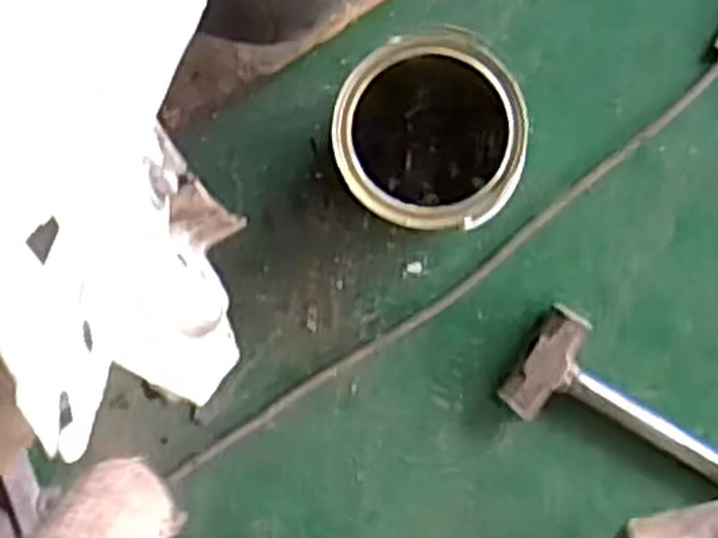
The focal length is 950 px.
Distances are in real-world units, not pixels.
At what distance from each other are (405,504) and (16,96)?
2.633 ft

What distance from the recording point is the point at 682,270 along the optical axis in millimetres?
927

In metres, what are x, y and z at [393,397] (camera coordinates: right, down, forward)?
(0.035, 0.127, 0.957)

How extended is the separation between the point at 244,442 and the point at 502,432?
0.258 metres

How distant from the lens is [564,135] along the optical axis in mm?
913

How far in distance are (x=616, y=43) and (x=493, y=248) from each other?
23.1cm

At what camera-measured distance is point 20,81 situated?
0.226 m

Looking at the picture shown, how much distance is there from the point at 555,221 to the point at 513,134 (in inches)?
6.85

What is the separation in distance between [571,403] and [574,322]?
0.305ft

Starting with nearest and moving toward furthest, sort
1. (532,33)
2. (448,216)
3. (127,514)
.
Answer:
(127,514) < (448,216) < (532,33)

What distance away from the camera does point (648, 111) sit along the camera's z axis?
0.908 meters

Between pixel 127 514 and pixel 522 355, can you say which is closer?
pixel 127 514

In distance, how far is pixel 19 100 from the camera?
0.225 metres

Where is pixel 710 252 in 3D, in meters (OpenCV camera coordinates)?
(0.342, -0.016, 0.921)

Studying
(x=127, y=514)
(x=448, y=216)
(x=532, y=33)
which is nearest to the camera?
(x=127, y=514)

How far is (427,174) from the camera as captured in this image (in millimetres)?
924

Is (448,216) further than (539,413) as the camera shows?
No

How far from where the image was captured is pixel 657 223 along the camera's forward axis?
0.923 meters

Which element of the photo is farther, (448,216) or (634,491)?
(634,491)

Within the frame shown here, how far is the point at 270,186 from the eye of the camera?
0.950 m

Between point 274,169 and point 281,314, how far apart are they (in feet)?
0.483

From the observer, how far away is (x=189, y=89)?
91.9 cm

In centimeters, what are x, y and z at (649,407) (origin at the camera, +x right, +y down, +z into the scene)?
(28.7, 13.6, 94.7)
